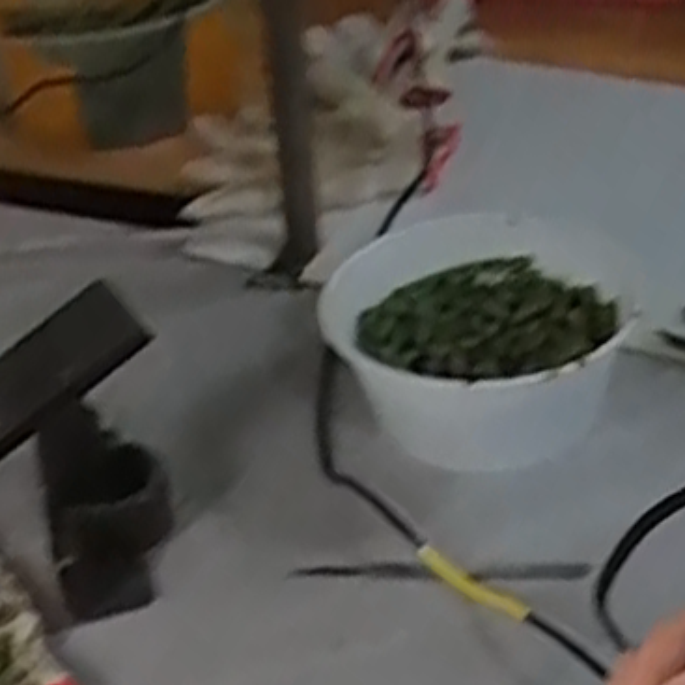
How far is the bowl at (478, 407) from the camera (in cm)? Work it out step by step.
Edges: (315, 312), (634, 312)
Physical span ≈ 17.8 cm
Apparent span = 634 - 315 = 319 px
Focal length ≈ 1230 px
Distance = focal length · physical span / apparent span = 1230 · 17.8 / 319 = 68.6 cm
